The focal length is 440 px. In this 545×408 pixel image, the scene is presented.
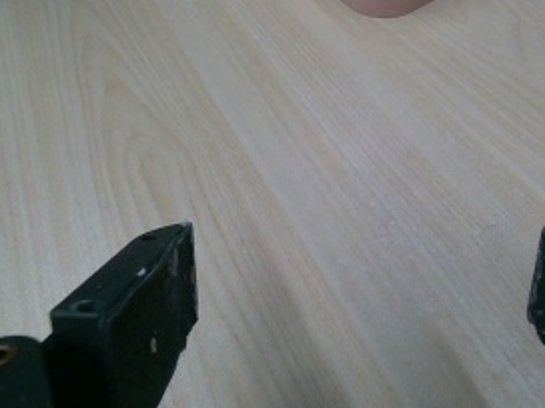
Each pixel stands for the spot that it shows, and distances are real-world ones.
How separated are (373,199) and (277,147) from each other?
4.4 centimetres

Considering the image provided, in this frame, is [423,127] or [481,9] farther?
[481,9]

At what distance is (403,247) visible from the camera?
0.144 meters

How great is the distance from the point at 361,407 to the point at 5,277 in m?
0.125

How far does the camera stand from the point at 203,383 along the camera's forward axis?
0.423 ft

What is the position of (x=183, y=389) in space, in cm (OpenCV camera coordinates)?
(-2.5, 5.4, 12.9)

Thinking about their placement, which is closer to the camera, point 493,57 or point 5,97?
point 493,57

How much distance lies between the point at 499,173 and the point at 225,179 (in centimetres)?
10.3

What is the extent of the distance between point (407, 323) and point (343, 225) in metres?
0.040

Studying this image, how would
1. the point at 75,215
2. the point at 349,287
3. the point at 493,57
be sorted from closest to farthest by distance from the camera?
the point at 349,287
the point at 75,215
the point at 493,57

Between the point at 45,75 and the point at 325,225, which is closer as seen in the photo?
the point at 325,225

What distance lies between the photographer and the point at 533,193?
14.9cm

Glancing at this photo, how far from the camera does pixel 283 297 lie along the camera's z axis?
14.0 centimetres

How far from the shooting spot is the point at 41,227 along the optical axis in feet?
0.545

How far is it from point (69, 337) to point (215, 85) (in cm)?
14.8

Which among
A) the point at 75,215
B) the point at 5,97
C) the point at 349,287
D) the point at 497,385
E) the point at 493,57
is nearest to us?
the point at 497,385

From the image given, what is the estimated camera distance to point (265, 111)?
185 millimetres

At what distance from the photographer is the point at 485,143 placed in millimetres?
163

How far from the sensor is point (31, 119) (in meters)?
0.198

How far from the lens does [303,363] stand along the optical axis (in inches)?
5.03

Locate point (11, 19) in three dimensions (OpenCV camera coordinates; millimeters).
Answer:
(-133, -95, 241)

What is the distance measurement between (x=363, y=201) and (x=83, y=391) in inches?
4.34

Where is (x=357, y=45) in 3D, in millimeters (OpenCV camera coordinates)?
(40, -74, 201)
